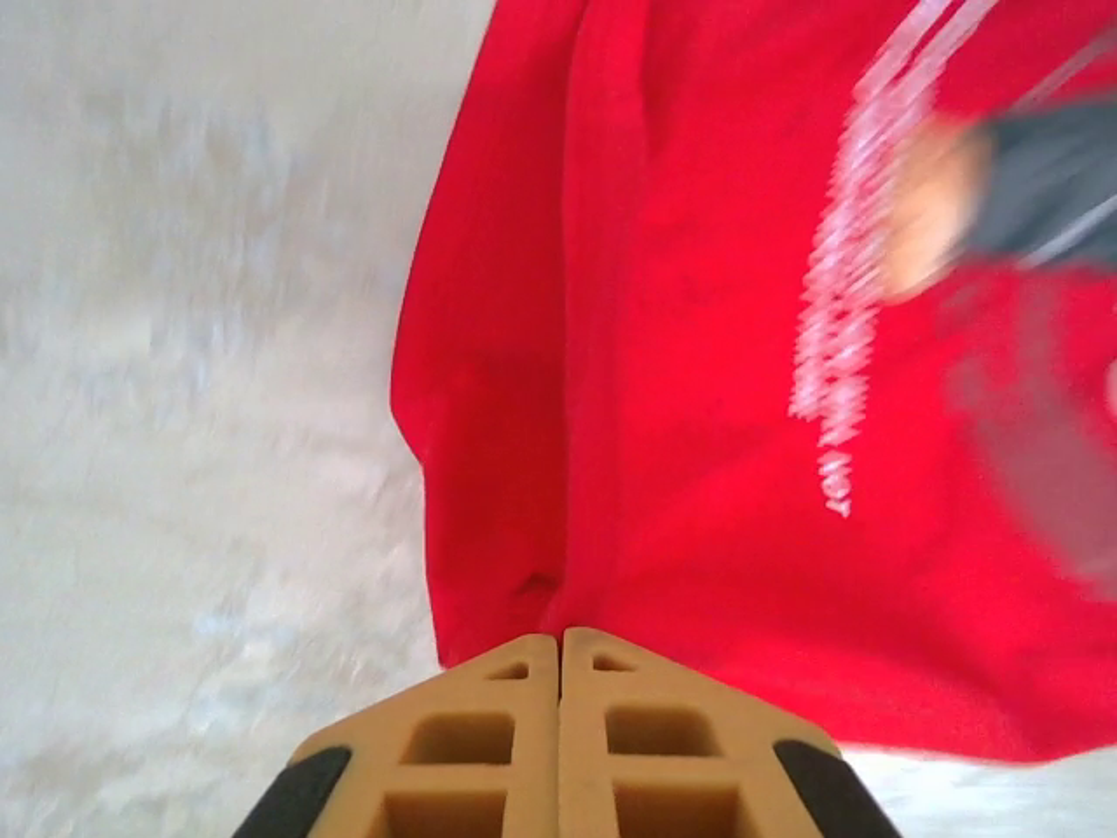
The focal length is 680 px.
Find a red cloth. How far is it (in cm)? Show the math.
Position in the image: (847, 545)
Edges: (393, 380), (1102, 380)
Size in the image = 1102 − 393 = 709 px
Real size ≈ 24.7 cm
Depth = focal length × real size / size in the image = 680 × 24.7 / 709 = 23.7 cm
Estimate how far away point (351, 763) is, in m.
0.061
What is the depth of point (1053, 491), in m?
0.234
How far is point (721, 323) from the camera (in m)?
0.238
